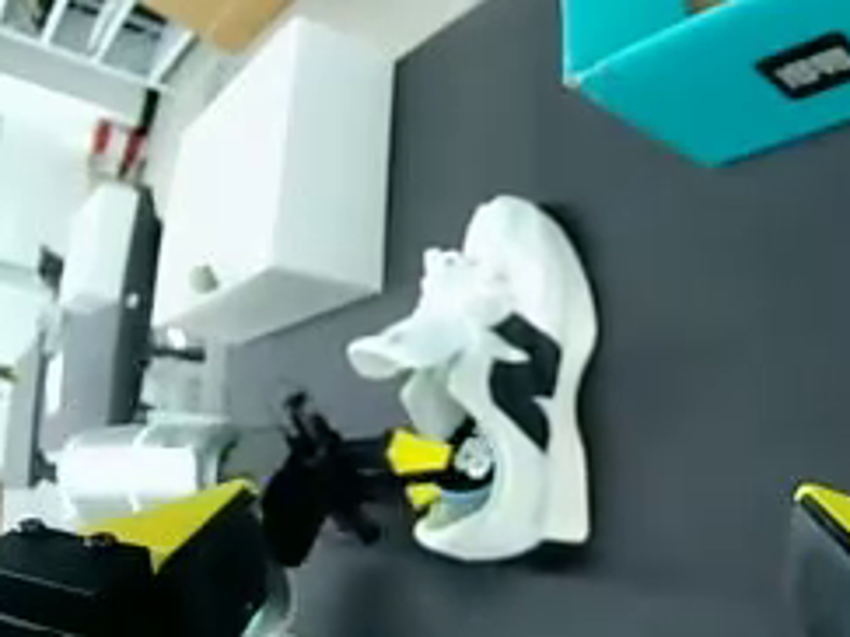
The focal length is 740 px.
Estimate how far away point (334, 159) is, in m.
0.79
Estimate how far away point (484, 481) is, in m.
0.52
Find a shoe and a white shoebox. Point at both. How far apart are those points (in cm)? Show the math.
Shoe: pixel (491, 355), depth ≈ 51.7 cm
White shoebox: pixel (271, 243), depth ≈ 70.4 cm
Gap across the image ≈ 24.1 cm
Depth gap = 70.4 − 51.7 = 18.7 cm
Distance = √(gap across the image² + depth gap²) = √(24.1² + 18.7²) = 30.5 cm
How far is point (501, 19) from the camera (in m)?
0.77
